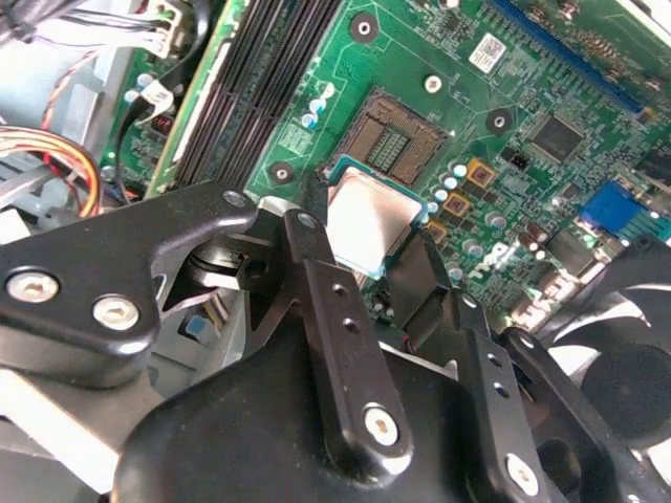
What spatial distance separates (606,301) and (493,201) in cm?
6.9

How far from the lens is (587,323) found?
182mm

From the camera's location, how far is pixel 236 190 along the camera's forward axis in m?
0.108

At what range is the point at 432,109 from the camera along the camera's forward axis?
0.191m

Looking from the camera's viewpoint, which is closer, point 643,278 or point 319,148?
point 643,278

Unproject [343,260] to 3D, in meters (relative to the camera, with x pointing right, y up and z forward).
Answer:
(0.003, -0.004, 0.155)

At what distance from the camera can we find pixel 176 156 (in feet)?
0.589

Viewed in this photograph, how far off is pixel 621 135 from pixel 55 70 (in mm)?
272

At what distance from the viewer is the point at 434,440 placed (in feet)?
0.243

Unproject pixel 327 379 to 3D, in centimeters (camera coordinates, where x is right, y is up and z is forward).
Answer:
(-0.1, -2.1, 6.7)

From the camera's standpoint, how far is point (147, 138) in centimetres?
19.7

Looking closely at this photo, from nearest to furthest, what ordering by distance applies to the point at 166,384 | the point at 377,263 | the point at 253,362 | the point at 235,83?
1. the point at 253,362
2. the point at 377,263
3. the point at 235,83
4. the point at 166,384

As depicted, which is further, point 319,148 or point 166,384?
point 166,384

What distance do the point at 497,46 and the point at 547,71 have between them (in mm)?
26

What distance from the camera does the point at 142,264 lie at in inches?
2.91

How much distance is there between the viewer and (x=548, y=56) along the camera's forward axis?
0.590 ft

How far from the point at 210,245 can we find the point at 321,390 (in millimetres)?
50

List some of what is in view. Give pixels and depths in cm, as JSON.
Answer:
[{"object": "open cpu socket", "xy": [404, 137], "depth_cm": 19.6}, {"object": "black fan", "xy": [619, 347], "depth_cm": 15.3}, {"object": "green motherboard", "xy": [524, 79], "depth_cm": 18.4}]
